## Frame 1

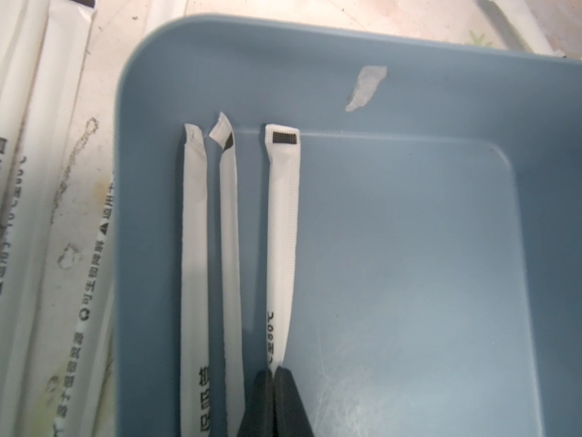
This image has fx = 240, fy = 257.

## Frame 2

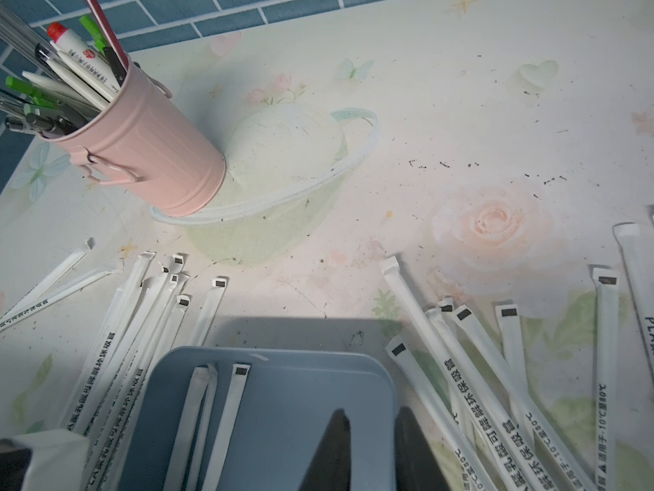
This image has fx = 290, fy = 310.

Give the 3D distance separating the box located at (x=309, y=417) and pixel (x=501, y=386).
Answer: 141 millimeters.
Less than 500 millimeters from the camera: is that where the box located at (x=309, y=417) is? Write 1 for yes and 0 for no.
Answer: 1
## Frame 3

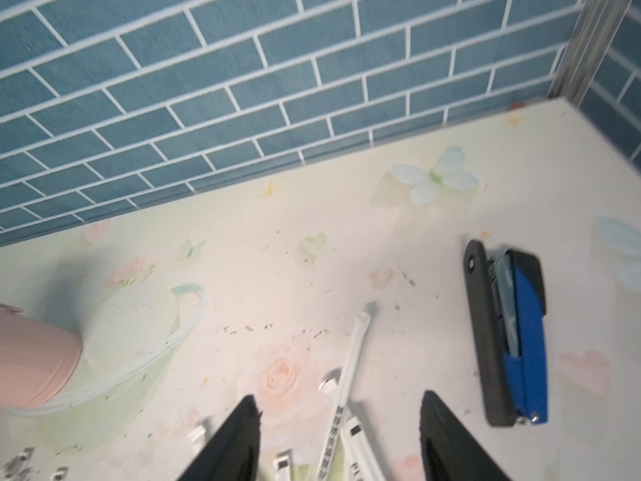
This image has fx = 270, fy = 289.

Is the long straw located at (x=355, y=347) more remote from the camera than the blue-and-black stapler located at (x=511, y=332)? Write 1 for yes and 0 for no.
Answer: 1
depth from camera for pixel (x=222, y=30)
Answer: 349 millimeters.
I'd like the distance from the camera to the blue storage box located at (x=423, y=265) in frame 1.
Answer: 120 millimeters.
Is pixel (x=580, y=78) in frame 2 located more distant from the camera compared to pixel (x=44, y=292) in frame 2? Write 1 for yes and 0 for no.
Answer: 0
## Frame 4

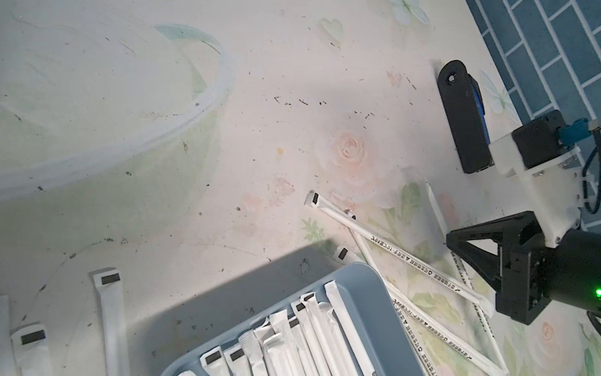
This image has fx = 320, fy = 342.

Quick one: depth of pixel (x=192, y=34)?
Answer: 319 millimeters.
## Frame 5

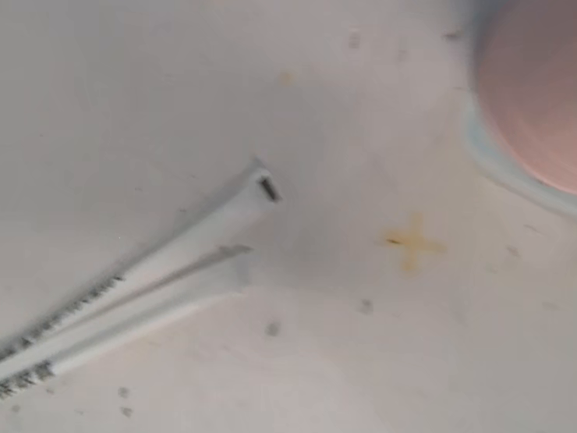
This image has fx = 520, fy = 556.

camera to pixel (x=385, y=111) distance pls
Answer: 226 millimeters.
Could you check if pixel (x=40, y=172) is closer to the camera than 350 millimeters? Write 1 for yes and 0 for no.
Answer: 1
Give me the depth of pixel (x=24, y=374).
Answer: 198 millimeters.
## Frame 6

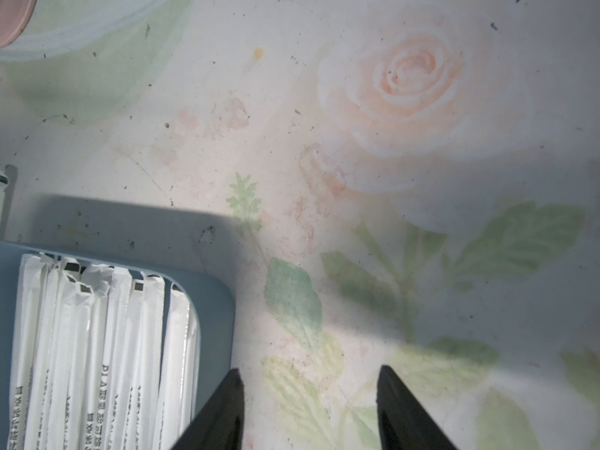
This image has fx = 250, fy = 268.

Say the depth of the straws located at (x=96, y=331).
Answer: 169 millimeters.
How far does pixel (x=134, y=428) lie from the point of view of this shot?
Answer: 162 millimeters.
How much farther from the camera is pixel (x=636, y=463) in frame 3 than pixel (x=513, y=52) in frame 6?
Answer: 60 millimeters.
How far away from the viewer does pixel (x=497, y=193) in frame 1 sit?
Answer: 138 millimeters.
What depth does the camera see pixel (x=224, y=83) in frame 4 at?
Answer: 315 millimeters.
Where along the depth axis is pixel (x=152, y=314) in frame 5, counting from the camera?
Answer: 206 millimeters.
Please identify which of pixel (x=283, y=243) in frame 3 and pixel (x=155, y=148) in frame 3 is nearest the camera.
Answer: Pixel (x=283, y=243) in frame 3.
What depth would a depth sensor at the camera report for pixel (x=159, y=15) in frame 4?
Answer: 311 millimeters.
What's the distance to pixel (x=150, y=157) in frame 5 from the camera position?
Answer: 214 millimeters.
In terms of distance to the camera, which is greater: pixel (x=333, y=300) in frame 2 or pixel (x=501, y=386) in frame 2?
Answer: Pixel (x=333, y=300) in frame 2.
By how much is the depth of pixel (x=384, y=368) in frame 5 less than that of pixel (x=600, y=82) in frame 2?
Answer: 37 millimeters.
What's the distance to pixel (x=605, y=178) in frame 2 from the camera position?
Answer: 214 millimeters.
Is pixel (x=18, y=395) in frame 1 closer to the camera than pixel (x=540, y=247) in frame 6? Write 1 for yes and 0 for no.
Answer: 1
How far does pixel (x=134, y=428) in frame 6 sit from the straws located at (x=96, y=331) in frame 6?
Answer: 64 millimeters.
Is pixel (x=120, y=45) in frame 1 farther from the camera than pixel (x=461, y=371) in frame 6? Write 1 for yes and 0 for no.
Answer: 0
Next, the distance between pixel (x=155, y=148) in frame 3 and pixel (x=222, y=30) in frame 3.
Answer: 227 millimeters.
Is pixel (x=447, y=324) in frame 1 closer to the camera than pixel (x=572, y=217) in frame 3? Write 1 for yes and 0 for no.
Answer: 1
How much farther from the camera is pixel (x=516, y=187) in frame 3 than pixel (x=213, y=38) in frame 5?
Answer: 126 millimeters.
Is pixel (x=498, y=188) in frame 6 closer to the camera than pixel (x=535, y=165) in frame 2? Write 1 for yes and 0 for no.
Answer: 1
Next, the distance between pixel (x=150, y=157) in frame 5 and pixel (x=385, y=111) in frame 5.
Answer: 101 millimeters.
